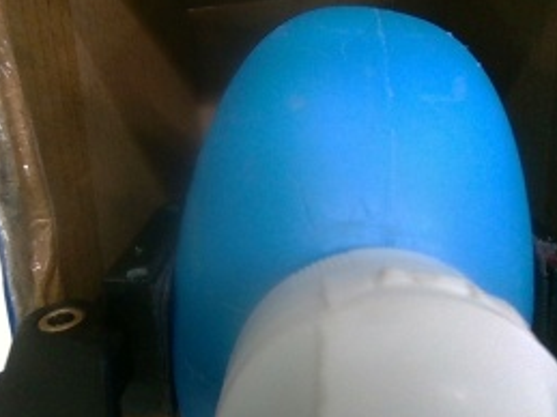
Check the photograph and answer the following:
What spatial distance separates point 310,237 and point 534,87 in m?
0.06

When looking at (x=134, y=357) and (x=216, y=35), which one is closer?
(x=134, y=357)

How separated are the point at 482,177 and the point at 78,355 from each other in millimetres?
68

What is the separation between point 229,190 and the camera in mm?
77

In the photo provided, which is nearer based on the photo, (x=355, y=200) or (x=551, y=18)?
(x=355, y=200)

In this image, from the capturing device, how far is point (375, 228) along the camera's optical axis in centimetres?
7.2

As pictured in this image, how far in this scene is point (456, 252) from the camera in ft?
0.24

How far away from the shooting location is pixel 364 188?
73 mm

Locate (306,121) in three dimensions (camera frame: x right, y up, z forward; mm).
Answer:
(5, 14, 75)

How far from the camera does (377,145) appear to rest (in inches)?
2.91

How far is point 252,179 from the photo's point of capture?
76 mm

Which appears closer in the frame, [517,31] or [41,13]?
[41,13]

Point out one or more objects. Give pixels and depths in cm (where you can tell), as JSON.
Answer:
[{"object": "white cap", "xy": [396, 364]}, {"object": "blue bottle", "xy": [360, 155], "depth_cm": 7.4}]

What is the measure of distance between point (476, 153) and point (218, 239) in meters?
0.04

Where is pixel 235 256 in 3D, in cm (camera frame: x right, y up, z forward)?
(-0.7, -0.8, 7.5)

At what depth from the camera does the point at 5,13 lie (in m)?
0.06

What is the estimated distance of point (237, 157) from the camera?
0.08 metres

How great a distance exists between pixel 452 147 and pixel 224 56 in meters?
0.17
